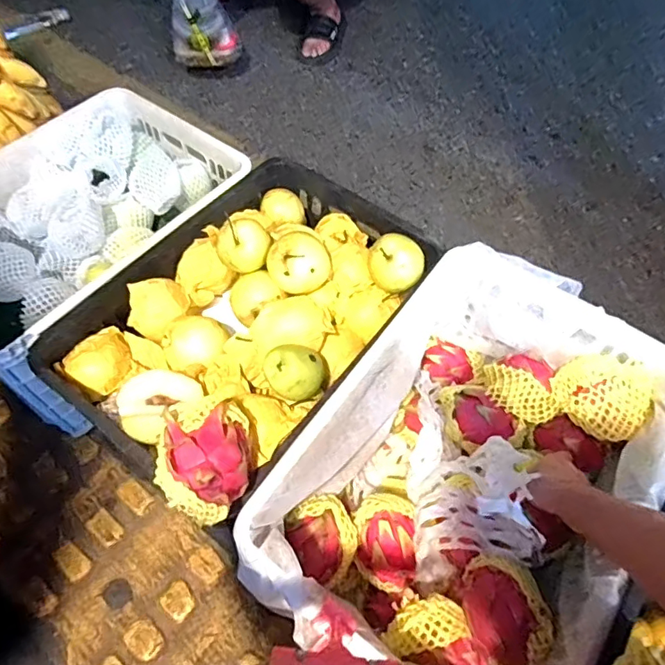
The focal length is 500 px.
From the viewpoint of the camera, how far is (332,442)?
0.607 meters

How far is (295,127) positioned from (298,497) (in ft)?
4.183

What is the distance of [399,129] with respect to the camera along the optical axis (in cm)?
154.2

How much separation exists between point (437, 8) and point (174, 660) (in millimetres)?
2264

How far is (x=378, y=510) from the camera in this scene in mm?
636

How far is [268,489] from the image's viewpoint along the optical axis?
0.533 m

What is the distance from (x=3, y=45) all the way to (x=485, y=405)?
1.110 m

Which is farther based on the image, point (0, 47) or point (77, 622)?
point (0, 47)

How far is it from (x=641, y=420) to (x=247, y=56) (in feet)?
5.539

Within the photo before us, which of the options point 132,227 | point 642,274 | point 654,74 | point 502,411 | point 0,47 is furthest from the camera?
point 654,74

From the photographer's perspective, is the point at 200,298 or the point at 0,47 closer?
the point at 200,298

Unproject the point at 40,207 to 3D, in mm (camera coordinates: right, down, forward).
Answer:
(-462, -198, 791)

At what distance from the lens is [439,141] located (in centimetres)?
151.5

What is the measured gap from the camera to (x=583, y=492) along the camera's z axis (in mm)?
520

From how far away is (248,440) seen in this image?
535 mm

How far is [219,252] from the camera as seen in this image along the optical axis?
0.716m

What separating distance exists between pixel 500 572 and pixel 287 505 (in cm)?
25.4

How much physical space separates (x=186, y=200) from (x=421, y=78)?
116.0 cm

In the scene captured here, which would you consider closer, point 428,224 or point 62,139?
point 62,139

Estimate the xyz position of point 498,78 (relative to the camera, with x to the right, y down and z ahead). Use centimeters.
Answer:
(56.5, -86.7, 171.9)

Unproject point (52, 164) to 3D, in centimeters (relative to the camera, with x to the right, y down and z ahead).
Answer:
(-48.8, -29.2, 87.3)

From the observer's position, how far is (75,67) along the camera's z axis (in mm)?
1678

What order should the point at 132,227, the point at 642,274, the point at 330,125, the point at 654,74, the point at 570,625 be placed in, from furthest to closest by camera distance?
the point at 654,74 > the point at 330,125 > the point at 642,274 > the point at 132,227 > the point at 570,625
